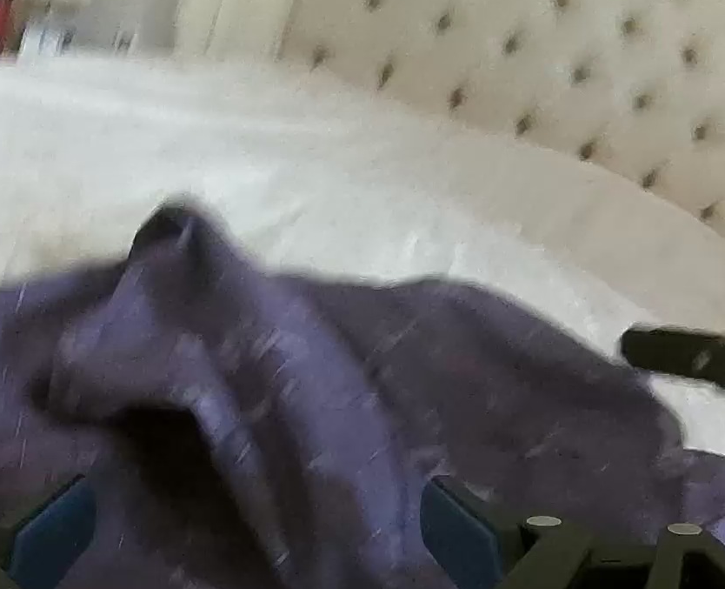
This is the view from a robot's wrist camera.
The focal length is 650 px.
Input: Camera distance of pixel x=296, y=98? Roughly is fine. Reply in plain English.
Output: Pixel x=296, y=98 has a depth from the camera of 1046 millimeters.
Input: Depth-wise, which is further back, pixel x=262, y=98 or pixel x=222, y=149? Reply in plain English.
Output: Between pixel x=262, y=98 and pixel x=222, y=149, the one lying at greater depth is pixel x=262, y=98.
Input: need distance pixel x=222, y=149 to pixel x=488, y=532
Roughly is fine. Reply in plain English.
Output: Measured point to point, pixel x=222, y=149 and pixel x=488, y=532 are 637 millimeters apart.
Input: Kindly provide the distance between pixel x=262, y=98 and pixel x=517, y=264. Roughly is fine. Reply in plain English.
Output: A string stretched from pixel x=262, y=98 to pixel x=517, y=264 would measure 530 millimeters.
